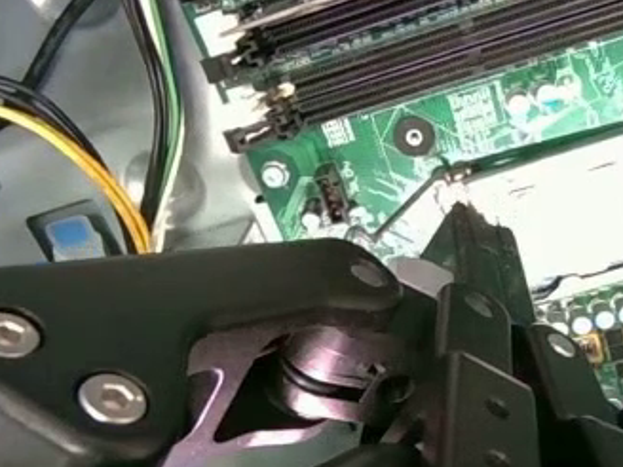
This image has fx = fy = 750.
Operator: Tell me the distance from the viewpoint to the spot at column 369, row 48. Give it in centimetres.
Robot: The depth is 21.1 centimetres.
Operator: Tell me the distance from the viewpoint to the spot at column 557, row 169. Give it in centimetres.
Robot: The depth is 21.3 centimetres.
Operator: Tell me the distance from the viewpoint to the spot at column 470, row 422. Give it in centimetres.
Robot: The depth is 8.4 centimetres.
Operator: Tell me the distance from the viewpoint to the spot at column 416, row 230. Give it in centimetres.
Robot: The depth is 23.3 centimetres.
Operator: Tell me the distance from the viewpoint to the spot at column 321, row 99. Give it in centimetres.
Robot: The depth is 21.8 centimetres.
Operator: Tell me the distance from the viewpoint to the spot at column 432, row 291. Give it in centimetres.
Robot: The depth is 12.8 centimetres.
